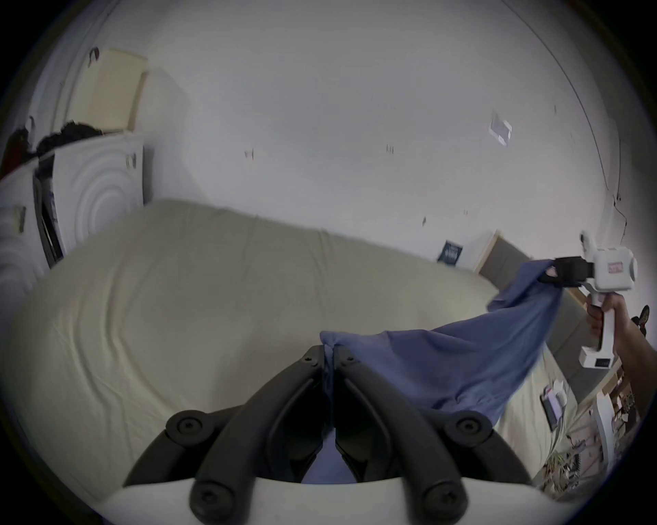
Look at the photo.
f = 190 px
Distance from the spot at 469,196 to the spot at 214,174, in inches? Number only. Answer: 56.7
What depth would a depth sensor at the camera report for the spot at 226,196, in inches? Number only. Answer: 34.2
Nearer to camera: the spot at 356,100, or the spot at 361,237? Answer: spot at 356,100
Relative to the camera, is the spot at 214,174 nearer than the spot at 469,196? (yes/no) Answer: yes
